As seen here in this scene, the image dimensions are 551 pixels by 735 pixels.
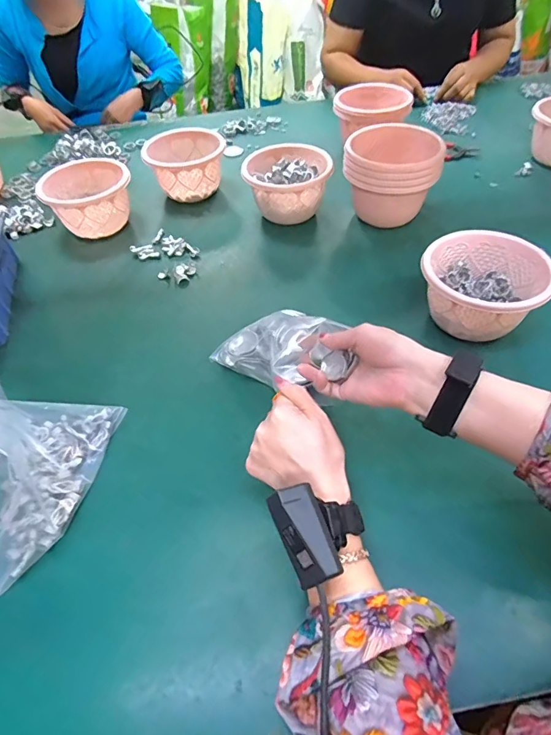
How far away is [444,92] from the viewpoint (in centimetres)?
108.7

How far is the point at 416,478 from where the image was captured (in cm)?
43.9

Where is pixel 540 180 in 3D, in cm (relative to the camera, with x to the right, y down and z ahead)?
(51.6, -36.4, 84.2)

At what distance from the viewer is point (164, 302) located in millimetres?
650

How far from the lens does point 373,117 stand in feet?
2.725

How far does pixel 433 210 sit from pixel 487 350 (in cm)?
34.8

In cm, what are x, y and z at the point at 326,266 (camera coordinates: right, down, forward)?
(8.0, -15.9, 67.8)

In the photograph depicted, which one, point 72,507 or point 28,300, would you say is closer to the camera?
point 72,507

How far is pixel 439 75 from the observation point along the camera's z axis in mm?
1293

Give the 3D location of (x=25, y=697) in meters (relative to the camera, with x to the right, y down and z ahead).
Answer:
(-0.197, 0.260, 0.340)

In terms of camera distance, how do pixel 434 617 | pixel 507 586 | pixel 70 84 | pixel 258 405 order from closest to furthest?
pixel 434 617
pixel 507 586
pixel 258 405
pixel 70 84

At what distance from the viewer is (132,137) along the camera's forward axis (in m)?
1.019

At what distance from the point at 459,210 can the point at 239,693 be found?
78.0 centimetres

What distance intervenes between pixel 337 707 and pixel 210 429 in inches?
11.42

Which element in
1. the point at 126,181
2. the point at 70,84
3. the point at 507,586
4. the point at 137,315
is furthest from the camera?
the point at 70,84

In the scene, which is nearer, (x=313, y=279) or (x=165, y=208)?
(x=313, y=279)

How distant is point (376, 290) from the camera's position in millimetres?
620

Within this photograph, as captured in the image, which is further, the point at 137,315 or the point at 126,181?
the point at 126,181

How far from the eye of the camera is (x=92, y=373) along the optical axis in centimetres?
56.1

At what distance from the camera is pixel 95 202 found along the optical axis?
0.701 meters

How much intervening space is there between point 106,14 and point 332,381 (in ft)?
3.956

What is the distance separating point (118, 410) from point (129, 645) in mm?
245

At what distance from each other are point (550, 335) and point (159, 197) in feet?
2.307
